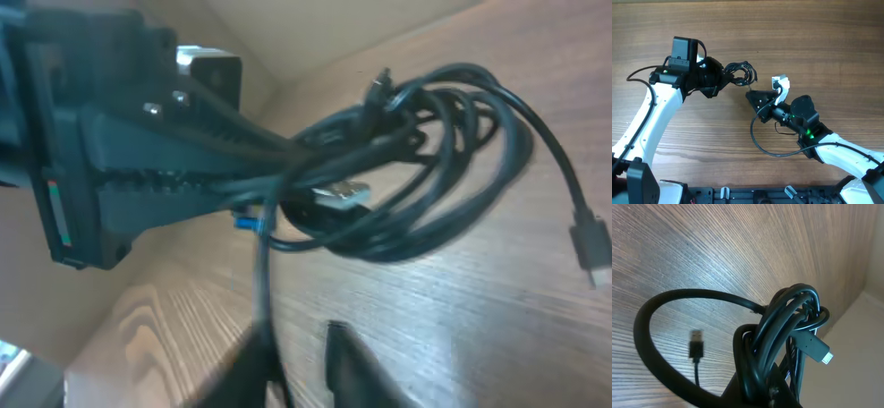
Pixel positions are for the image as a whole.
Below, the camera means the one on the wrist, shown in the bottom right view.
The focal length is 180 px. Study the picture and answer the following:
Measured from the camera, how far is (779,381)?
71 mm

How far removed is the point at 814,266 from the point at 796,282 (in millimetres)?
60

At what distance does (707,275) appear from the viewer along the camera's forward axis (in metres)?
0.25

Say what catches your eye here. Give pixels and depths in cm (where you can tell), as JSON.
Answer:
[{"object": "flat dark plug", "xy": [696, 345], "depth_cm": 31.3}, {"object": "table", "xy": [691, 255], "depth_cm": 21.5}, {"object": "cables", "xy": [787, 322]}, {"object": "small metal-tipped plug", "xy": [821, 352], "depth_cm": 14.3}]

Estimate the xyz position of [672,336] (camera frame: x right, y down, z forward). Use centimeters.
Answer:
(-10.8, 4.4, 27.1)

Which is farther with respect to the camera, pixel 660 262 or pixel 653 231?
pixel 660 262

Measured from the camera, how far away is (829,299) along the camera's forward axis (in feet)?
2.02

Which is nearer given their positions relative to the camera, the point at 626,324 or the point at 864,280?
the point at 626,324

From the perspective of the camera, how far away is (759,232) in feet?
0.85

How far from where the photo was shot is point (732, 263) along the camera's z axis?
26.1 centimetres

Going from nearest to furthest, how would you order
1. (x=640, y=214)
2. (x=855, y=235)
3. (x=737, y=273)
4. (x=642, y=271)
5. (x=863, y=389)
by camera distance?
1. (x=640, y=214)
2. (x=642, y=271)
3. (x=737, y=273)
4. (x=855, y=235)
5. (x=863, y=389)

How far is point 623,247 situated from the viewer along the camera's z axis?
0.17 metres

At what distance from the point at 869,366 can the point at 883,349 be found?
9.2cm

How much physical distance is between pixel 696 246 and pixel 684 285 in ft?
0.17

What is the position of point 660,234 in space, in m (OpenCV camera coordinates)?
(-0.085, -0.070, 0.183)

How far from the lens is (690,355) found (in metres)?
0.32

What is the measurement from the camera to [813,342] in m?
0.14

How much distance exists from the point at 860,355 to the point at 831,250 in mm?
587
